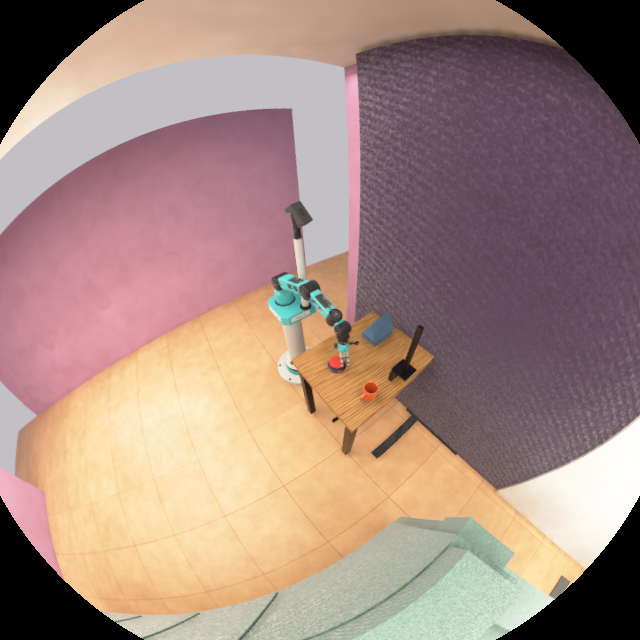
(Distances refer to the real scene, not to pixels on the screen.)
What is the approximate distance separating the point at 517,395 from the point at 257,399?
2.14 metres

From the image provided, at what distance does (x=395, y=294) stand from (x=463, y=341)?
1.798 feet

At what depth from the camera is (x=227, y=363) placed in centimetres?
237.3

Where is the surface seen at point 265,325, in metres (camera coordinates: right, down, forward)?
(-0.711, 0.072, 2.811)

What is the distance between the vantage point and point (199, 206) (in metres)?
2.21

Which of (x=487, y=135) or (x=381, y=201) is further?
(x=381, y=201)

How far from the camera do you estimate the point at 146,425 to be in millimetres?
1718

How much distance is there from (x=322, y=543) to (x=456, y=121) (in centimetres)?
263.3

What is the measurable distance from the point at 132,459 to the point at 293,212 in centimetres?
279.8

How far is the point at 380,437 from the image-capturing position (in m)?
1.69

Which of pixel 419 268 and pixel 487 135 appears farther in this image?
pixel 419 268

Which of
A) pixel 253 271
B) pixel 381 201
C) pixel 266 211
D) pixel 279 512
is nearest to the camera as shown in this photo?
pixel 381 201

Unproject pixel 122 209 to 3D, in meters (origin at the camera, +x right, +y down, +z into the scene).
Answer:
(-2.280, -1.275, 1.575)

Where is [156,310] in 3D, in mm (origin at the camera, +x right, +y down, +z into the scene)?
(-2318, -135, 2523)

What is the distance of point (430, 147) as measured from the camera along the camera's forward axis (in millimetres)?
712

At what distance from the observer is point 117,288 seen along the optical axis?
1983 mm

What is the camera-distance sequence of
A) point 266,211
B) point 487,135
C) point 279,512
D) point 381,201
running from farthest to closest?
point 266,211
point 279,512
point 381,201
point 487,135

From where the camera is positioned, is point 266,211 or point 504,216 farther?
point 266,211

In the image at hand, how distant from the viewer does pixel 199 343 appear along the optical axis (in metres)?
2.62

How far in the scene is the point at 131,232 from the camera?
70.81 inches

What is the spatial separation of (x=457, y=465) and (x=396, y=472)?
0.58 meters

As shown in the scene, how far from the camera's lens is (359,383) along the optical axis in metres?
1.24

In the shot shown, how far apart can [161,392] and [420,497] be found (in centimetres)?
287.8
